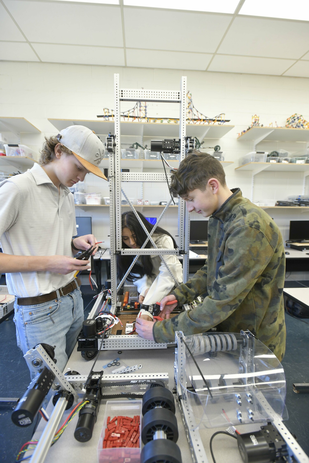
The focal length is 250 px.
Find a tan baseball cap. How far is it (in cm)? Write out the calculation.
Pixel: (84, 147)
Opposite edges: (66, 127), (107, 179)
Size in pixels = √((107 − 66)² + (179 − 127)²) = 66 px
Actual size ≈ 23.7 cm
Depth = focal length × actual size ÷ size in pixels = 250 × 23.7 ÷ 66 = 89.8 cm
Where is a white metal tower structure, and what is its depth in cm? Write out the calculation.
Pixel: (143, 178)
Opposite edges: (113, 309), (147, 91)
Size in pixels = √((147 − 113)² + (309 − 91)²) = 221 px
Actual size ≈ 102.3 cm
Depth = focal length × actual size ÷ size in pixels = 250 × 102.3 ÷ 221 = 115.7 cm
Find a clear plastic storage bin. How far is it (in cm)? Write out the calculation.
Pixel: (253, 158)
Opposite edges: (239, 160), (267, 155)
Size in pixels = √((267 − 239)² + (160 − 155)²) = 28 px
Actual size ≈ 28.6 cm
Depth = focal length × actual size ÷ size in pixels = 250 × 28.6 ÷ 28 = 255.4 cm
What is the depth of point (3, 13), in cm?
179.7
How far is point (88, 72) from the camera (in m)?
2.476
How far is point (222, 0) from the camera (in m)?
1.677
